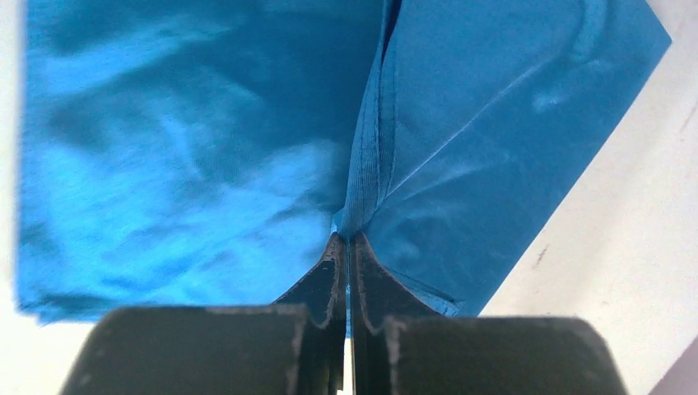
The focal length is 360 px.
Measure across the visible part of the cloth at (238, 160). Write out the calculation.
True size ≈ 32.0 cm
Opposite edges: (21, 160), (589, 160)
Size in the image = 589 - 21 = 568 px
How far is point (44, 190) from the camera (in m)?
0.16
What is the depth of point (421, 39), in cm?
17.3
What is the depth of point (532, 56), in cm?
19.6
